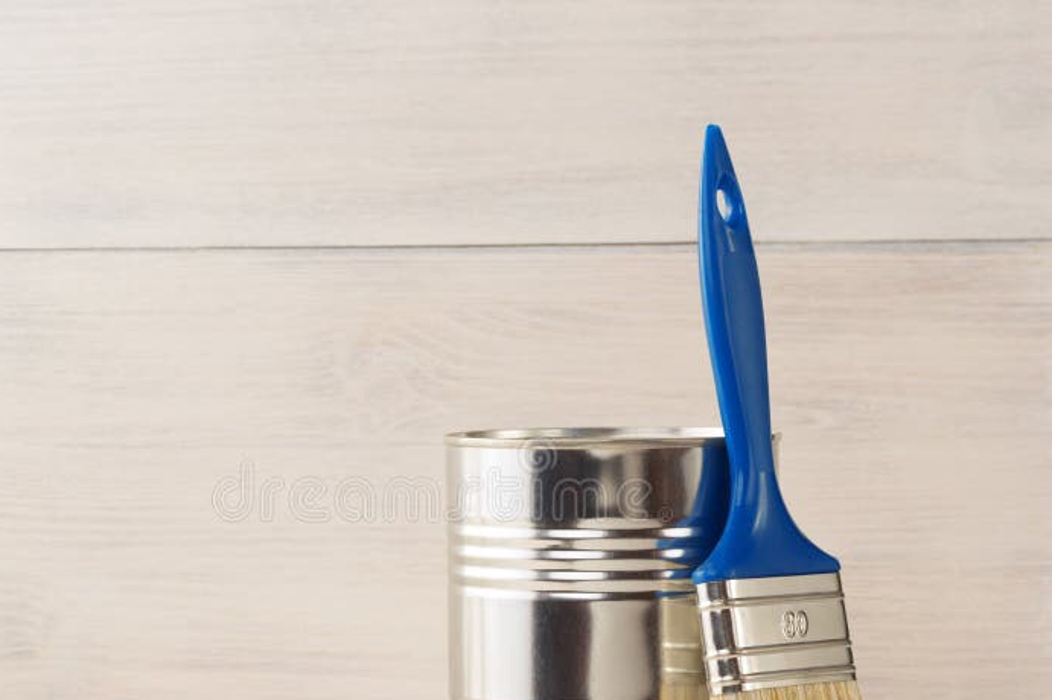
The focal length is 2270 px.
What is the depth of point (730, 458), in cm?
71.7
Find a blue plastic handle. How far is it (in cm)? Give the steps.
Position in the image: (743, 387)
Opposite edges: (711, 127), (766, 574)
Span in pixels = sqrt((766 - 711)**2 + (574 - 127)**2) = 450 px
Physical span ~ 14.2 cm
Distance from the camera = focal length * physical span / span in pixels = 2270 * 14.2 / 450 = 71.6 cm
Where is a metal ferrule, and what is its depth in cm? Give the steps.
Position in the image: (774, 632)
Opposite edges: (702, 635), (848, 630)
Span in pixels = sqrt((848 - 702)**2 + (635 - 630)**2) = 146 px
Physical span ~ 4.5 cm
Distance from the camera = focal length * physical span / span in pixels = 2270 * 4.5 / 146 = 70.0 cm
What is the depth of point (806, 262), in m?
0.863
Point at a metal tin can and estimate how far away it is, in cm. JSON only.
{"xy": [582, 642], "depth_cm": 71.6}
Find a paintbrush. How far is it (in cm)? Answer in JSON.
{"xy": [772, 607], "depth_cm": 70.6}
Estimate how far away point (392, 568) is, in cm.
86.5
